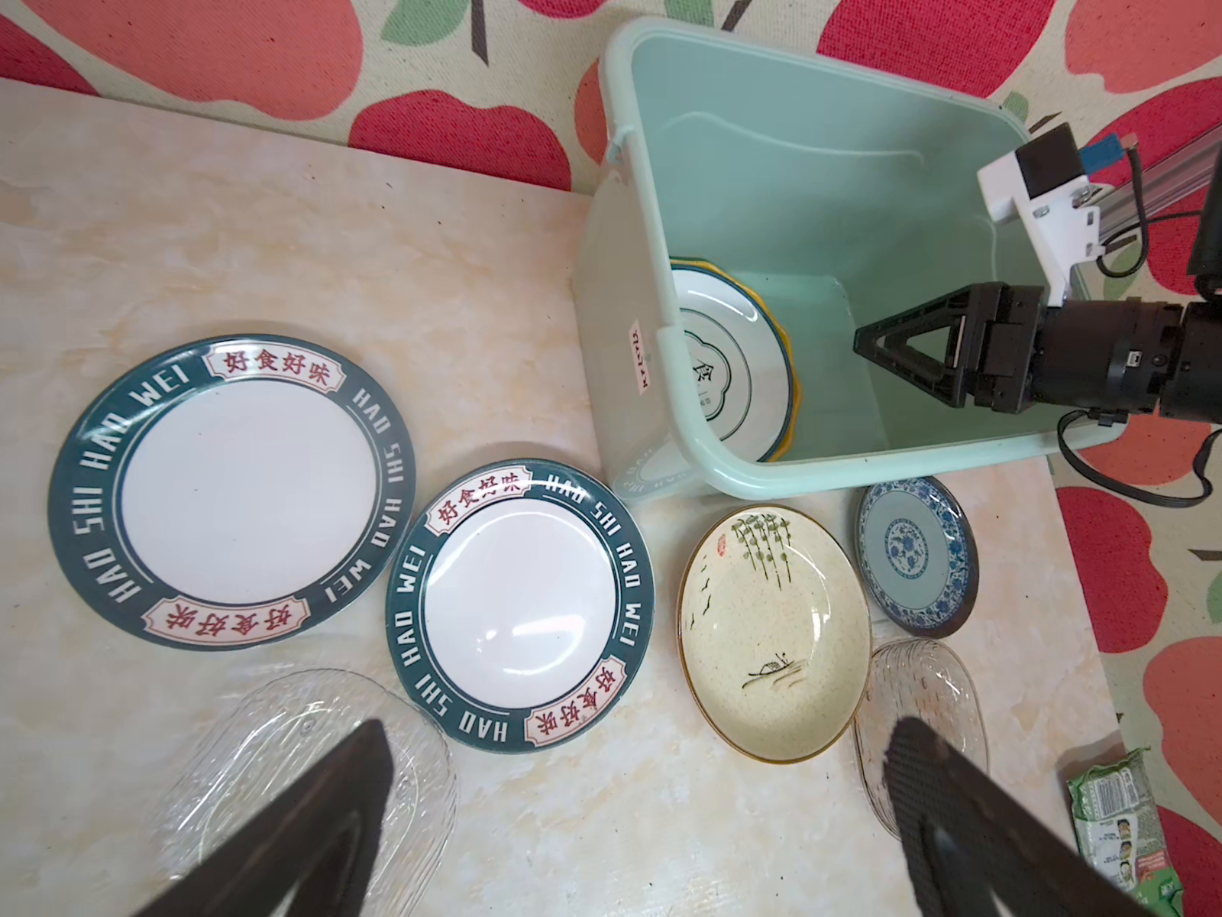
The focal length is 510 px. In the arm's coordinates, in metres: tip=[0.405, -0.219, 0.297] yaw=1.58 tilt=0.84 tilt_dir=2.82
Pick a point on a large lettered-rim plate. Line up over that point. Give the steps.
Large lettered-rim plate: pixel (233, 491)
Spot straight below the gripper: (493, 660)
Error right in the picture ≈ -0.165 m
Error up in the picture ≈ 0.096 m
Picture right, in the arm's axes = (cos(yaw), sin(yaw)) = (cos(1.58), sin(1.58)) = (-0.009, 1.000)
Picture up, in the arm's axes = (-sin(yaw), cos(yaw)) = (-1.000, -0.009)
Move = error right × picture right + error up × picture up = -0.165 × (-0.009, 1.000) + 0.096 × (-1.000, -0.009) = (-0.095, -0.166) m
Goal = tip + move = (0.405, -0.219) + (-0.095, -0.166) = (0.310, -0.385) m
Distance to move = √((-0.095)² + (-0.166)²) = 0.191 m
Lined up before the move (within 0.02 m)? 0.191 ≥ 0.02, so no
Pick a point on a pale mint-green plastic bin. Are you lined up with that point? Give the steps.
Pale mint-green plastic bin: pixel (787, 166)
Spot straight below the gripper: (493, 660)
Error right in the picture ≈ 0.179 m
Error up in the picture ≈ 0.330 m
Picture right, in the arm's axes = (cos(yaw), sin(yaw)) = (cos(1.58), sin(1.58)) = (-0.009, 1.000)
Picture up, in the arm's axes = (-sin(yaw), cos(yaw)) = (-1.000, -0.009)
Move = error right × picture right + error up × picture up = 0.179 × (-0.009, 1.000) + 0.330 × (-1.000, -0.009) = (-0.332, 0.176) m
Goal = tip + move = (0.405, -0.219) + (-0.332, 0.176) = (0.073, -0.043) m
Distance to move = √((-0.332)² + 0.176²) = 0.376 m
Lined up (within 0.02 m)? 0.376 ≥ 0.02, so no
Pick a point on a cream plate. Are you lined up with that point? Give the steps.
Cream plate: pixel (772, 606)
Spot straight below the gripper: (493, 660)
Error right in the picture ≈ 0.223 m
Error up in the picture ≈ 0.034 m
Picture right, in the arm's axes = (cos(yaw), sin(yaw)) = (cos(1.58), sin(1.58)) = (-0.009, 1.000)
Picture up, in the arm's axes = (-sin(yaw), cos(yaw)) = (-1.000, -0.009)
Move = error right × picture right + error up × picture up = 0.223 × (-0.009, 1.000) + 0.034 × (-1.000, -0.009) = (-0.036, 0.223) m
Goal = tip + move = (0.405, -0.219) + (-0.036, 0.223) = (0.369, 0.004) m
Distance to move = √((-0.036)² + 0.223²) = 0.226 m
Lined up (within 0.02 m)? 0.226 ≥ 0.02, so no
